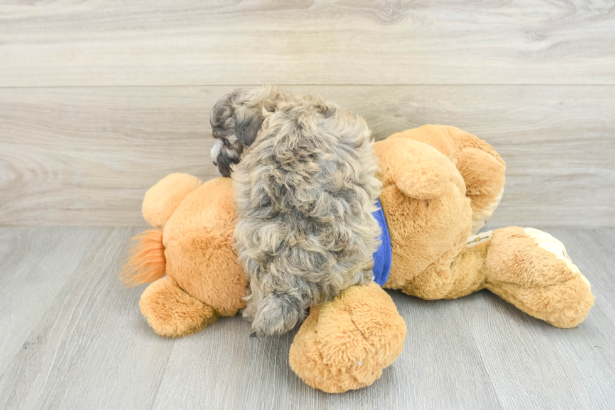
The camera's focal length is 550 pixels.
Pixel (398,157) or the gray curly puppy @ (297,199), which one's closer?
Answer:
The gray curly puppy @ (297,199).
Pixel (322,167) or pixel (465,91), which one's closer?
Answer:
Pixel (322,167).
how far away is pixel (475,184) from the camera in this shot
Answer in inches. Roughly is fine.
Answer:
Approx. 28 inches.
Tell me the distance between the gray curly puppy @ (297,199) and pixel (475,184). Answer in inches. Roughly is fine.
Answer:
Approx. 11 inches.
